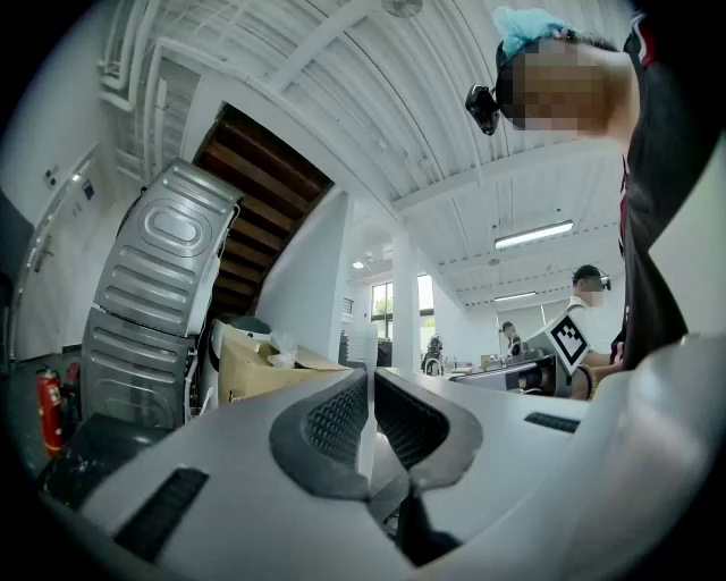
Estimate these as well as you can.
- point 462,296 distance to camera: 14 feet
- farthest of point 336,184 and point 364,289: point 364,289
- point 361,160 ↔ point 473,177 distance: 4 feet
